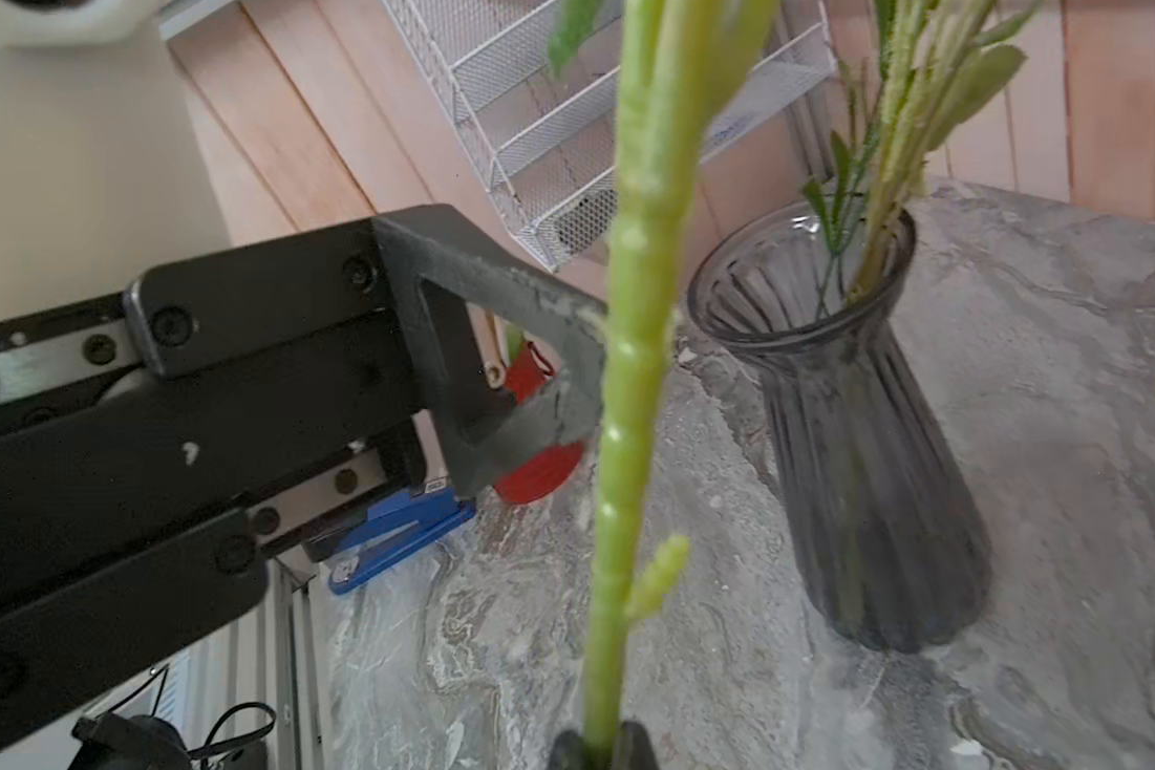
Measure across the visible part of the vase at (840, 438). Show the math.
True size: about 22.1 cm
Endpoints: (787, 208), (890, 649)
Apparent size = sqrt((890 - 787)^2 + (649 - 208)^2) = 453 px
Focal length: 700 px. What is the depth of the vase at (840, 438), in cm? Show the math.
Depth = focal length * true size / apparent size = 700 * 22.1 / 453 = 34.2 cm
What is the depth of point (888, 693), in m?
0.371
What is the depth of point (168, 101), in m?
0.140
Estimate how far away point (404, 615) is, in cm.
58.6
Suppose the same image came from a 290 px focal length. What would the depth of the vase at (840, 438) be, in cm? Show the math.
Depth = focal length * true size / apparent size = 290 * 22.1 / 453 = 14.1 cm
